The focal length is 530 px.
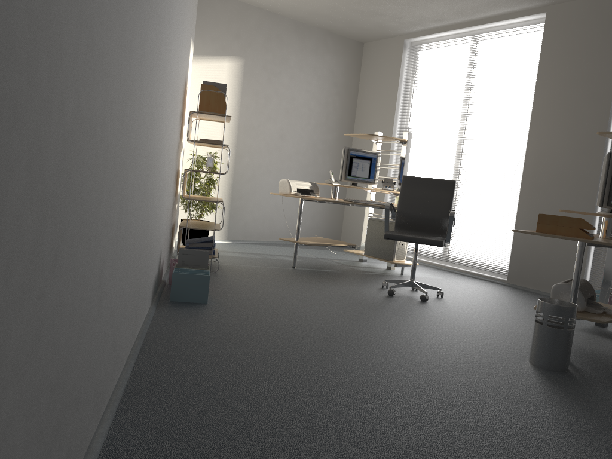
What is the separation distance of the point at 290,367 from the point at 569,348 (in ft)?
5.21

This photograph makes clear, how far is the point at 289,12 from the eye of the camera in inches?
264

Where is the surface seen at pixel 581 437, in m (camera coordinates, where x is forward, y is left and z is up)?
(2.10, -1.09, -0.82)

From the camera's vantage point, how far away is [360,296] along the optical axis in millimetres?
4348

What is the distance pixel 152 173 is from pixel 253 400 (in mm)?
1215

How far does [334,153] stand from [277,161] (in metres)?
1.02

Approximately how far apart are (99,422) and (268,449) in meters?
0.56

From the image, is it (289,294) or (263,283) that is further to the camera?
(263,283)

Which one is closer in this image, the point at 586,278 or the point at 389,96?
the point at 586,278

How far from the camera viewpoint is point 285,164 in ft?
23.7

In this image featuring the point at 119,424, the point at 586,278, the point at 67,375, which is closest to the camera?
the point at 67,375

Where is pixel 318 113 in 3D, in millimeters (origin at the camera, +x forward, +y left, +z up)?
(7452, -181, 1626)

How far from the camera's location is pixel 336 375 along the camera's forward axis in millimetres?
2490

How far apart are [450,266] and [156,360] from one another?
4.79 m

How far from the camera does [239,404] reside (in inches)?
80.9

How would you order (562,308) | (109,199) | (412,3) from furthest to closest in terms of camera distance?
1. (412,3)
2. (562,308)
3. (109,199)

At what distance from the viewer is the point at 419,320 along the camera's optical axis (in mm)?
3749

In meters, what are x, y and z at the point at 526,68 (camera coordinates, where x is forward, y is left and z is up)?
(5.82, -2.42, 1.77)

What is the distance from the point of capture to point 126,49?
1.58 meters

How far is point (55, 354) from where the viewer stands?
110 cm

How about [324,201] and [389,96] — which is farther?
[389,96]

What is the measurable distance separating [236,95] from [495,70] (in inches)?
123

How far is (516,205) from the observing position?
583cm
